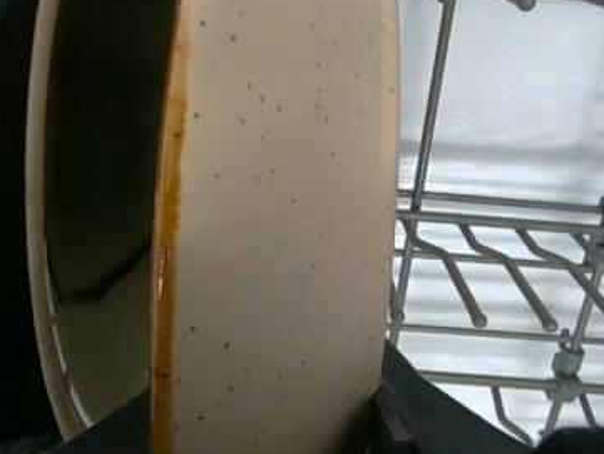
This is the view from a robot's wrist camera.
In camera coordinates, the spot at pixel (x=474, y=309) has a depth of 0.33m.
Taking the spot at pixel (x=188, y=258) as the reference, the spot at pixel (x=554, y=302) is farther away by 0.27m.
From the viewpoint of this photo, the spot at pixel (x=392, y=144) is 0.10m away.
Of the spot at pixel (x=472, y=205) and the spot at pixel (x=181, y=220), the more remote from the camera is the spot at pixel (x=472, y=205).
The Euclidean distance from the spot at pixel (x=188, y=258) to the spot at pixel (x=554, y=302) measures 0.31m.
Seen from the camera, the spot at pixel (x=240, y=357) lies at a depth of 0.08m.
